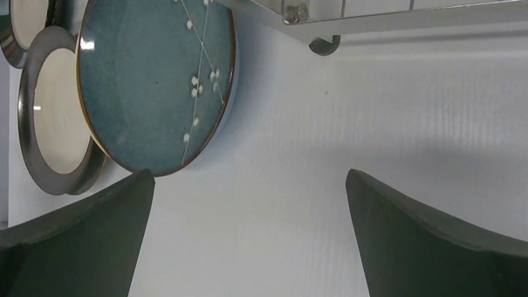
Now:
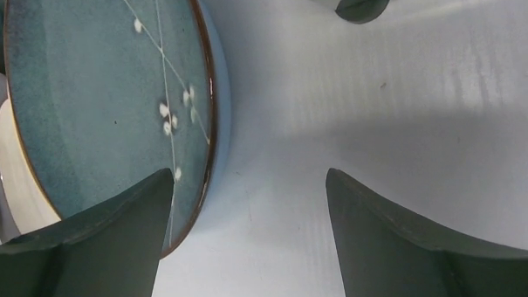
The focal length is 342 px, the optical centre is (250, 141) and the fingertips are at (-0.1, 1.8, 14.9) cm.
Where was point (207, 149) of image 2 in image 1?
[221, 107]
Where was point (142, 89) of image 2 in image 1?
[182, 64]
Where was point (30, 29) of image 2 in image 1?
[107, 5]
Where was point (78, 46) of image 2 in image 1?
[141, 26]
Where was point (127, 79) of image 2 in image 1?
[173, 56]
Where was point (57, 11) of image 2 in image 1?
out of view
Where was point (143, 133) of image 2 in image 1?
[176, 93]
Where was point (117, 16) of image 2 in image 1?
[176, 14]
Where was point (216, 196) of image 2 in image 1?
[215, 143]
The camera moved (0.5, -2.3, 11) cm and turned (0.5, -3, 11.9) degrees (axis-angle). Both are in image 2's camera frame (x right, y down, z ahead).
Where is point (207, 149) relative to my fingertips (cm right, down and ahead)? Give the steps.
Same point in image 1: (221, 107)
Lens distortion: small
Without the rotation = (221, 107) rotated by (-0.5, 3, -11.9) degrees = (233, 115)
Shift in y = 115 − 149 = -34 px
Pixels from centre = 115 − 141 = -26 px
Depth = (focal length × move down − pixels from centre × move ahead) / shift = (342 × (-2.3) − (-26) × 11) / (-34) = (-786.6 − (-286)) / (-34) = -500.6 / (-34) = 14.7 cm
Right of the camera = (x − centre x) × depth / focal length = (207 − 250) × 14.7 / 342 = -1.8 cm
Down from the camera = (y − centre y) × depth / focal length = (149 − 141) × 14.7 / 342 = 0.3 cm
From the fingertips = (right, down, depth) − fingertips = (-1.8, 0.3, 14.7) − (-0.1, 1.8, 14.9) = (-1.7, -1.5, -0.2) cm
Would closing now pinch that exact spot? maybe
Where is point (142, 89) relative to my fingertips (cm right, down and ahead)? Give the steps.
Same point in image 1: (182, 64)
Lens distortion: small
Without the rotation = (182, 64) rotated by (-0.5, 3, -11.9) degrees = (187, 82)
Shift in x = 187 − 142 = 45 px
Pixels from centre = 187 − 250 = -63 px
Depth = (focal length × move right − pixels from centre × move ahead) / shift = (342 × 0.5 − (-63) × 11) / 45 = (171 − (-693)) / 45 = 864 / 45 = 19.2 cm
Right of the camera = (x − centre x) × depth / focal length = (142 − 250) × 19.2 / 342 = -6.1 cm
Down from the camera = (y − centre y) × depth / focal length = (89 − 141) × 19.2 / 342 = -2.9 cm
From the fingertips = (right, down, depth) − fingertips = (-6.1, -2.9, 19.2) − (-0.1, 1.8, 14.9) = (-6.0, -4.7, 4.3) cm
Would closing now pinch that exact spot? no
